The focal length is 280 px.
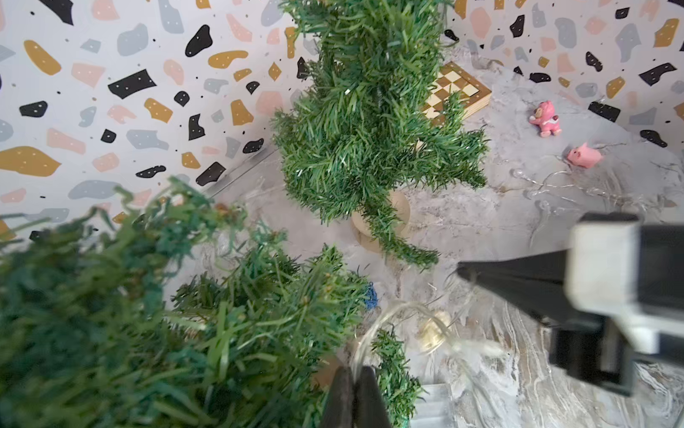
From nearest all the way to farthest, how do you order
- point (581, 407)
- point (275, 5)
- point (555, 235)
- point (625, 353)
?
point (625, 353) < point (581, 407) < point (555, 235) < point (275, 5)

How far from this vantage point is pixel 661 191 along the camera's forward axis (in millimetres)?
460

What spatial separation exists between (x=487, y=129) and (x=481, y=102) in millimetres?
55

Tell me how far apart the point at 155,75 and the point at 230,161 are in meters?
0.191

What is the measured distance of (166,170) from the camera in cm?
51.0

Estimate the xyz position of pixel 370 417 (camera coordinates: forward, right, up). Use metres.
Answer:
(0.068, 0.007, -0.046)

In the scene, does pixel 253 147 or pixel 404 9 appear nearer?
pixel 404 9

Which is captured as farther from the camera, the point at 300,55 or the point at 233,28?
the point at 300,55

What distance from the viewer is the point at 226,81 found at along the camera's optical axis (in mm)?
492

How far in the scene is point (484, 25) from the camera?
650 millimetres

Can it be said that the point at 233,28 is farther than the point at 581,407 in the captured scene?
Yes

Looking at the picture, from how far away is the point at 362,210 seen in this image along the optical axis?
29.9 centimetres

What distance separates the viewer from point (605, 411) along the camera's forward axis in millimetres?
331

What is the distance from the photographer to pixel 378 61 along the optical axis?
0.204 metres

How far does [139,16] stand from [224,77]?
5.02 inches

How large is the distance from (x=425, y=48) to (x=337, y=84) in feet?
0.261

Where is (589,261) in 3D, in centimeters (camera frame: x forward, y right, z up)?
(11.1, 10.3, -1.8)

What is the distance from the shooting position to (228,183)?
57.2 cm

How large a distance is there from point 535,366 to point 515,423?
0.237 ft

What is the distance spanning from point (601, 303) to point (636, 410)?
0.401 meters

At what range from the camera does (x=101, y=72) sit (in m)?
0.381

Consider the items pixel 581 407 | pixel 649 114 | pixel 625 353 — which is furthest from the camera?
pixel 649 114

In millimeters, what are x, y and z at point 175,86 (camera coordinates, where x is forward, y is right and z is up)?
(447, -248, 178)
